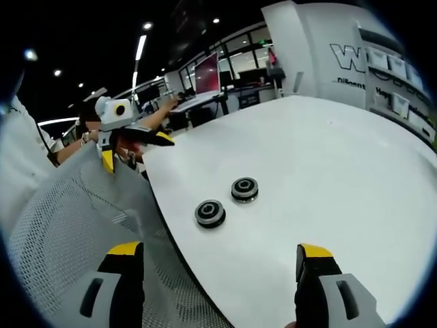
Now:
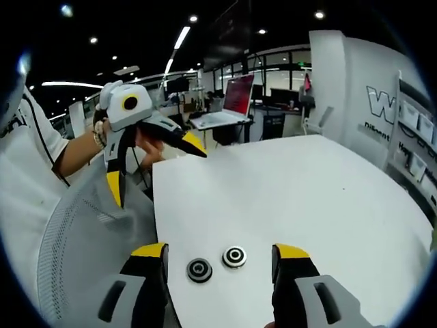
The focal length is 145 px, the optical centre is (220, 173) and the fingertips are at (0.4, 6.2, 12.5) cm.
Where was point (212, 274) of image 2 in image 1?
[224, 213]
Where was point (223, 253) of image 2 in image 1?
[231, 188]
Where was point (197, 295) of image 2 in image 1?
[211, 243]
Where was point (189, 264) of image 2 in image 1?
[197, 209]
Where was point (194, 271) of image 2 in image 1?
[204, 213]
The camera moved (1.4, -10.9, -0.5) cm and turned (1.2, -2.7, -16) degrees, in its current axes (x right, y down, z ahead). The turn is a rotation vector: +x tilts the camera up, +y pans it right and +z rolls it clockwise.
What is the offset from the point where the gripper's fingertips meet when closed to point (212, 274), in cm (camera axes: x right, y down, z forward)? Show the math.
Match in image 1: (224, 213)
Lens distortion: too large to triangulate
Estimated depth ~ 20.6 cm
Right of the camera ~ -1.5 cm
Down from the camera ~ 17.4 cm
Offset = (right, down, depth) - fingertips = (-1.5, 17.4, 20.6) - (0.4, 6.2, 12.5) = (-1.9, 11.2, 8.1) cm
Is that point where the fingertips would close? no
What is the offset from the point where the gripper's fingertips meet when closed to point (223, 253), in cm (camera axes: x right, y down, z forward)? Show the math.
Match in image 1: (231, 188)
Lens distortion: too large to triangulate
Estimated depth ~ 23.0 cm
Right of the camera ~ 0.6 cm
Down from the camera ~ 14.3 cm
Offset = (right, down, depth) - fingertips = (0.6, 14.3, 23.0) - (0.4, 6.2, 12.5) = (0.2, 8.1, 10.5) cm
Is that point where the fingertips would close? no
